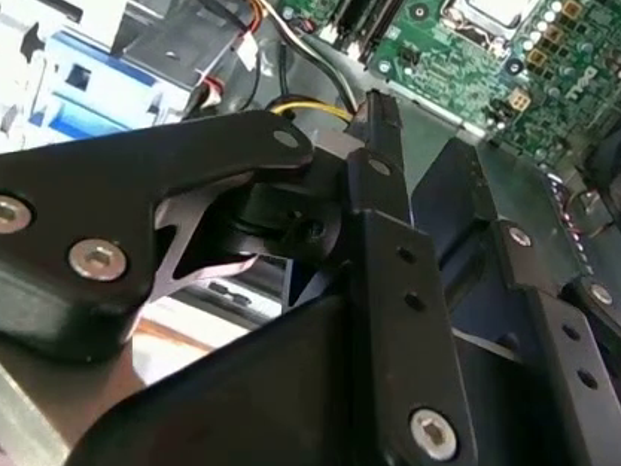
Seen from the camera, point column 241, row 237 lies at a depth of 11.3 centimetres.
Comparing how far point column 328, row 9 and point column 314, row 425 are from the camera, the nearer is point column 314, row 425.
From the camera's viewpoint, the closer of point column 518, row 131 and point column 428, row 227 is point column 428, row 227.
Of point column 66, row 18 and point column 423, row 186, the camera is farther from point column 66, row 18.
